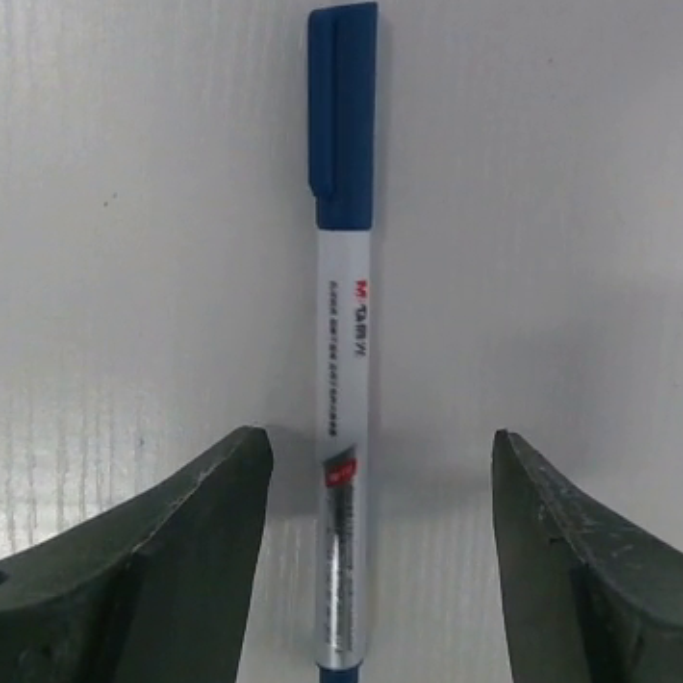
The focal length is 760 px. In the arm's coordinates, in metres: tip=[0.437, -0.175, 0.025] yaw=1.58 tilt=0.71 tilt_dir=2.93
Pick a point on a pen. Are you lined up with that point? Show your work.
Pen: pixel (341, 31)
Spot straight below the gripper: (405, 432)
Error right in the picture ≈ -0.013 m
Error up in the picture ≈ 0.078 m
Picture right, in the arm's axes = (cos(yaw), sin(yaw)) = (cos(1.58), sin(1.58)) = (-0.009, 1.000)
Picture up, in the arm's axes = (-sin(yaw), cos(yaw)) = (-1.000, -0.009)
Move = error right · picture right + error up · picture up = -0.013 · (-0.009, 1.000) + 0.078 · (-1.000, -0.009) = (-0.078, -0.014) m
New position = tip + move = (0.437, -0.175) + (-0.078, -0.014) = (0.359, -0.189) m
Length of the move = √((-0.078)² + (-0.014)²) = 0.079 m
Lined up (within 0.02 m)? 0.079 ≥ 0.02, so no
